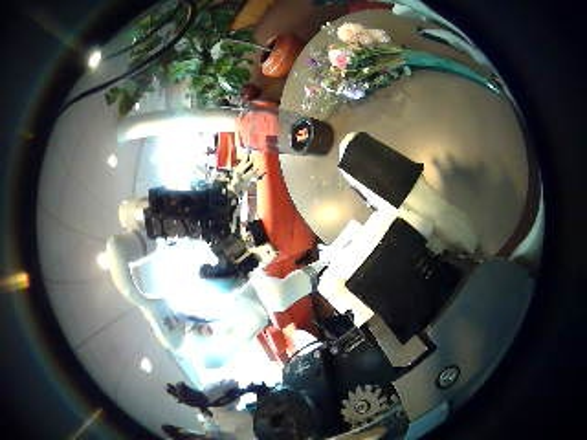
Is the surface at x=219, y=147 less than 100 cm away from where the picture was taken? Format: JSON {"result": false}
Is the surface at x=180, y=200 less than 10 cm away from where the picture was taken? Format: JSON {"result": false}
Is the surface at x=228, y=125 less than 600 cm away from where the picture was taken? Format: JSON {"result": true}
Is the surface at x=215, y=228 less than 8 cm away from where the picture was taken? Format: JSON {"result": false}
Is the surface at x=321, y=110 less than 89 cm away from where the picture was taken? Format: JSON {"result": true}
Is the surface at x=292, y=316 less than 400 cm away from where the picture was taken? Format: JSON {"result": true}
